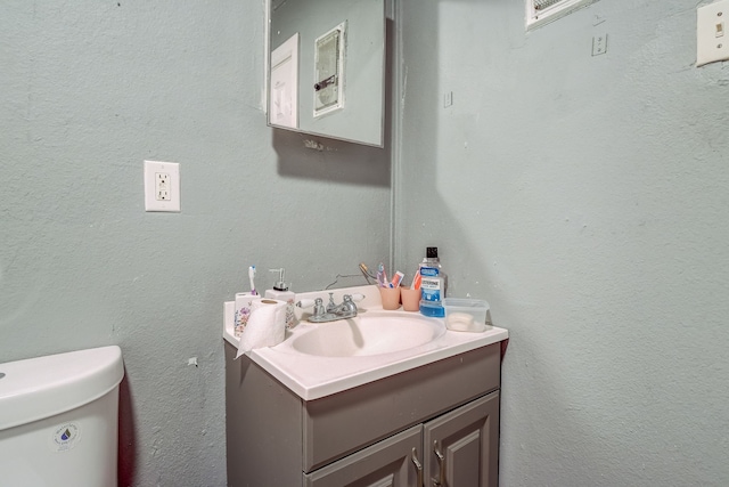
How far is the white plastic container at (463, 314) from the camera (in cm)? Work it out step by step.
Edges: (444, 308), (489, 308)
Actual size ≈ 11.5 cm
Size in the image = 489 - 444 = 45 px
Focal length ≈ 350 px
Depth = focal length · actual size / size in the image = 350 · 11.5 / 45 = 89.4 cm
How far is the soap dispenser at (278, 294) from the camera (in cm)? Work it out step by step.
Edges: (269, 269), (293, 327)
Actual size ≈ 15.7 cm
Size in the image = √((293 - 269)² + (327 - 269)²) = 63 px
Depth = focal length · actual size / size in the image = 350 · 15.7 / 63 = 87.2 cm
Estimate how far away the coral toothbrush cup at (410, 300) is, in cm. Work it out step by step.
Edges: (409, 287), (409, 311)
Actual size ≈ 7.7 cm
Size in the image = 311 - 287 = 24 px
Depth = focal length · actual size / size in the image = 350 · 7.7 / 24 = 112.3 cm
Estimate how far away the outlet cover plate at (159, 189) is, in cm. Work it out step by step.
Edges: (161, 161), (161, 212)
Actual size ≈ 11.8 cm
Size in the image = 212 - 161 = 51 px
Depth = focal length · actual size / size in the image = 350 · 11.8 / 51 = 81.0 cm
